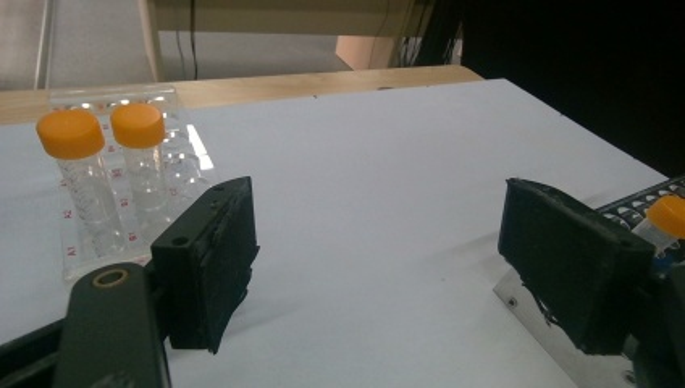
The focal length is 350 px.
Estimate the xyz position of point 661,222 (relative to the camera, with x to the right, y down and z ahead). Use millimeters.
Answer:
(161, 14, 175)

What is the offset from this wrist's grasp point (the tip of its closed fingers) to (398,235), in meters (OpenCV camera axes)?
(0.039, 0.028, 0.188)

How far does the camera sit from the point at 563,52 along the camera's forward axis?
108.7cm

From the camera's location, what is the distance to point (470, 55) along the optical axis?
4.808 ft

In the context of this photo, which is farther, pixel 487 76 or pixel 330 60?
pixel 330 60

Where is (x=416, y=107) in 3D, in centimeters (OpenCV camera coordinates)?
(10.2, -12.0, 48.6)

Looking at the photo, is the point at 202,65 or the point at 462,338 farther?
the point at 202,65

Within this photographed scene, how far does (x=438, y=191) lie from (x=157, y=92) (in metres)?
0.266

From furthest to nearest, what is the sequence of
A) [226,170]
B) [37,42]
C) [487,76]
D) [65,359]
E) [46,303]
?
[37,42], [487,76], [226,170], [46,303], [65,359]

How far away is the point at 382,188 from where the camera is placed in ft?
1.125

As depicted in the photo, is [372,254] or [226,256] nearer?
[226,256]

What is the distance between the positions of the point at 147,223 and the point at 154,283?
0.125 meters

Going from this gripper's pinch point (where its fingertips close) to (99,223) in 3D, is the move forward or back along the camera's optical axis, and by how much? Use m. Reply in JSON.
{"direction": "forward", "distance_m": 0.056}

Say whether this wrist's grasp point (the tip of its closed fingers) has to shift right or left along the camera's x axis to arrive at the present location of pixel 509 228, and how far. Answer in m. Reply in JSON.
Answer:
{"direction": "right", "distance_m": 0.036}

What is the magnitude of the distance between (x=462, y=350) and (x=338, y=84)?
1.354 ft

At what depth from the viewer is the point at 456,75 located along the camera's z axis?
66.4cm

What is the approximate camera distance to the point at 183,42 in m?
1.504

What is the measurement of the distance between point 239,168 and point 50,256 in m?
0.150

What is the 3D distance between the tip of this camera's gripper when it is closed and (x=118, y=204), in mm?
142

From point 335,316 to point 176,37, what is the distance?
5.180ft

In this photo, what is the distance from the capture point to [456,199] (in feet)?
1.159

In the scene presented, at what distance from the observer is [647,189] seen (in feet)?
0.967

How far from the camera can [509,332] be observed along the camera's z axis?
0.829 feet

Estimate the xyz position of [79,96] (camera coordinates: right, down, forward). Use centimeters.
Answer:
(-17.9, -6.7, 23.8)

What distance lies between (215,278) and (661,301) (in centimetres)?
8.2

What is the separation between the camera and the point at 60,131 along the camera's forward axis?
0.136 m

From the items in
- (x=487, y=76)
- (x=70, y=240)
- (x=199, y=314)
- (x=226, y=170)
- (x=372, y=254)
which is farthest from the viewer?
(x=487, y=76)
